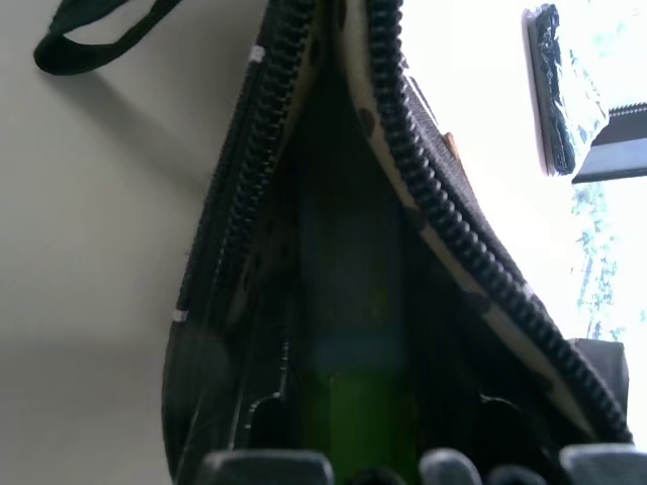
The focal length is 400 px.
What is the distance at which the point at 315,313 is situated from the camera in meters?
0.075

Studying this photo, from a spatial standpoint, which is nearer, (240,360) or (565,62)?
(240,360)

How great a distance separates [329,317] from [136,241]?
5.4cm

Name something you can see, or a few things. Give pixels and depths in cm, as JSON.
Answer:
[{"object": "lime-green highlighter", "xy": [353, 424], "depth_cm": 6.9}]

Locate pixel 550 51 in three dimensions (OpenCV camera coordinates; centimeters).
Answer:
(22.0, -18.1, 37.4)

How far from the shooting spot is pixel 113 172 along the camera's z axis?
0.095 meters

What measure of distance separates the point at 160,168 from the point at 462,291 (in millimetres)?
81

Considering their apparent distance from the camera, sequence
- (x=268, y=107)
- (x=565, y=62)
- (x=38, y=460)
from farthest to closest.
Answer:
1. (x=565, y=62)
2. (x=38, y=460)
3. (x=268, y=107)

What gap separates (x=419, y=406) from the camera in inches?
2.84

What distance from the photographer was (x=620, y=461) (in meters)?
0.051

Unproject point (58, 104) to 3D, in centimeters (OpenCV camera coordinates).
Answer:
(-5.8, -3.0, 8.7)

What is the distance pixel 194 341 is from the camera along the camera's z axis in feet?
0.203

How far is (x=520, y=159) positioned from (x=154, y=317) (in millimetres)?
353

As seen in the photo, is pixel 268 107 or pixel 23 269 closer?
pixel 268 107

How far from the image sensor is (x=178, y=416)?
0.203 feet

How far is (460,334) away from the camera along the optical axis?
0.218 ft

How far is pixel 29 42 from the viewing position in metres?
0.084

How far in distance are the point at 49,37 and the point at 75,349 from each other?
0.226ft
